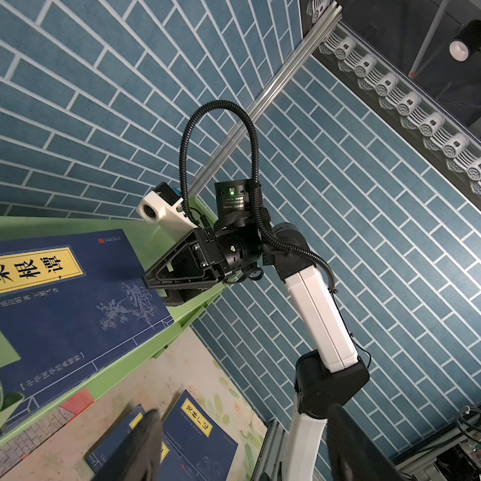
Operator: how far ahead along the gripper direction is the blue book at pixel 62,293
Robot: 0.167 meters.
Operator: Find the left/right offset of the blue book at pixel 62,293 relative to the tips of the gripper.
Robot: Left 0.176 meters.
